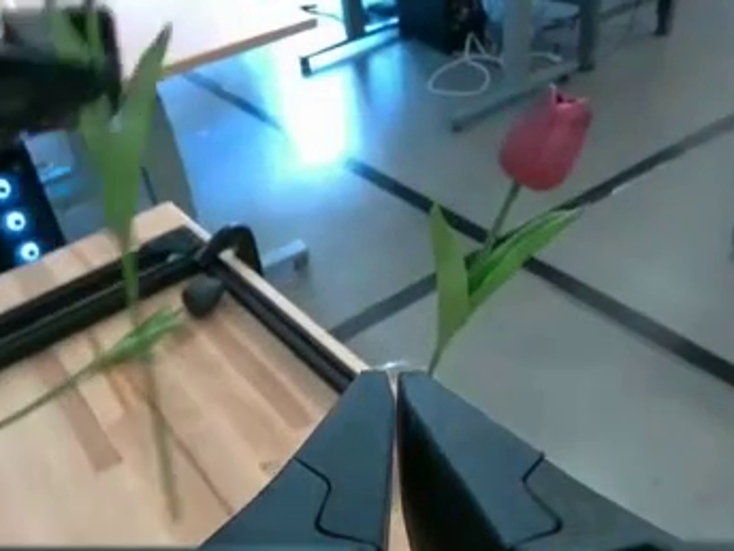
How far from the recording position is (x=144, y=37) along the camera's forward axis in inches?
63.57

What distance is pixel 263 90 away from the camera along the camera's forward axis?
11.616 feet

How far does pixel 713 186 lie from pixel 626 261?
1.746 feet

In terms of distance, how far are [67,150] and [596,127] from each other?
2.197 m

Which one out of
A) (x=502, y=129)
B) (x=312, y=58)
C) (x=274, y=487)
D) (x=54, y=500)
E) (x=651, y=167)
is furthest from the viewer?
(x=312, y=58)

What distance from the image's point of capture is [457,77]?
3.332 meters

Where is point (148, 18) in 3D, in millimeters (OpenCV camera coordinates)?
(-556, -652, 1748)

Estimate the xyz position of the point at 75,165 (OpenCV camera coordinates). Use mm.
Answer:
(-1215, -458, 2851)

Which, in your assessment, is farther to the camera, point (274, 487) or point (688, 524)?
point (688, 524)

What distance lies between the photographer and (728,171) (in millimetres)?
2435

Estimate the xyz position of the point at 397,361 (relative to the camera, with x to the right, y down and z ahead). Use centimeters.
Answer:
(8.1, 23.1, 186.3)

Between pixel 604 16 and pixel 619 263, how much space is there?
1771 mm

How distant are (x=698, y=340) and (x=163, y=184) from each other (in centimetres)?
145.1

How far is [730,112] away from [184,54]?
88.06 inches

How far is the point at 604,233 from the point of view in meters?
2.220

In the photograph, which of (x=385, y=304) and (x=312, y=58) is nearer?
(x=385, y=304)

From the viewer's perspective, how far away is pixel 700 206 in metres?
2.291

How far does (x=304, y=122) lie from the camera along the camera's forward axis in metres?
3.162

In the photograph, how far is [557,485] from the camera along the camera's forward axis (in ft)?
0.231

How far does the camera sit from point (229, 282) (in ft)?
2.513

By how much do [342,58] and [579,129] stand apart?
363.3 cm

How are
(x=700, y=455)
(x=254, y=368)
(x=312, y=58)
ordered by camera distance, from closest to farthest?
(x=254, y=368), (x=700, y=455), (x=312, y=58)

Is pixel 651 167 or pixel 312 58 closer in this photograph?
pixel 651 167
